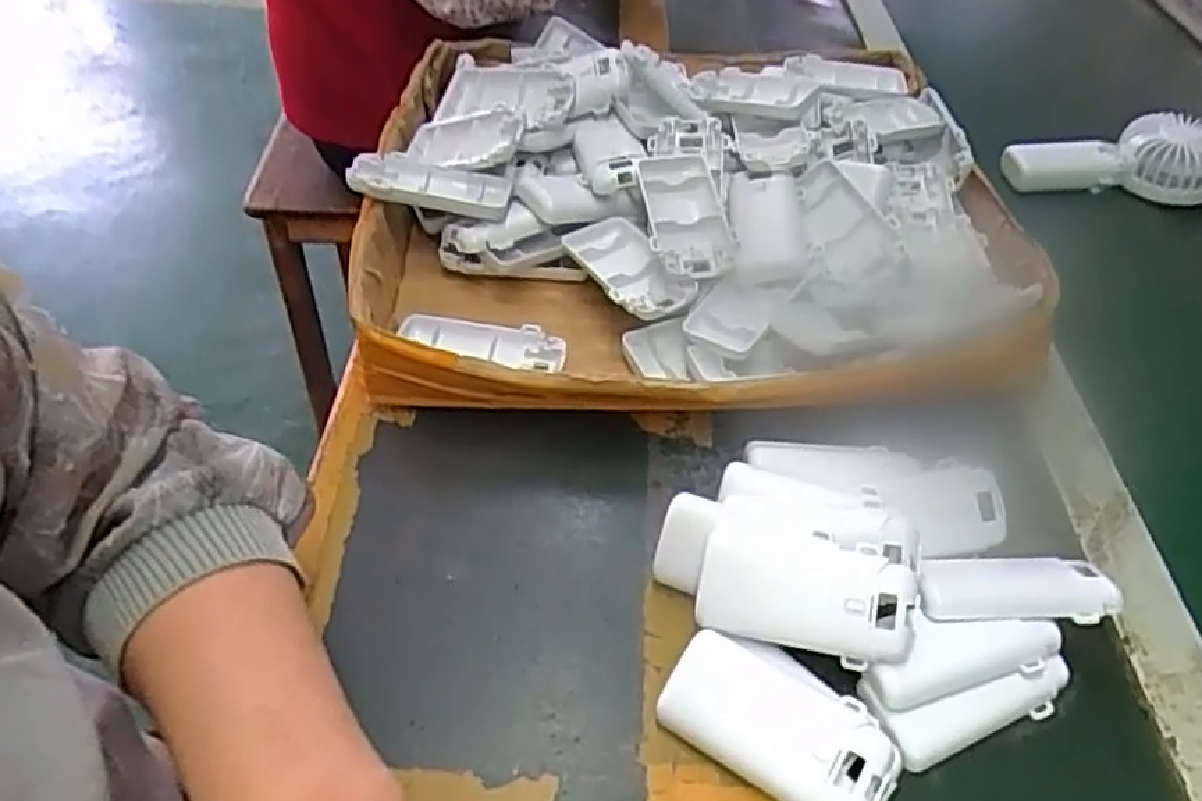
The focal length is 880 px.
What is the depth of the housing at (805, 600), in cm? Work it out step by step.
Edge pixels: (697, 584), (912, 634)
Physical size ≈ 9.8 cm
Size in the image = √((912 - 697)² + (634 - 584)²) = 221 px
Distance from the camera = focal length · physical size / size in the image = 880 · 9.8 / 221 = 39.0 cm
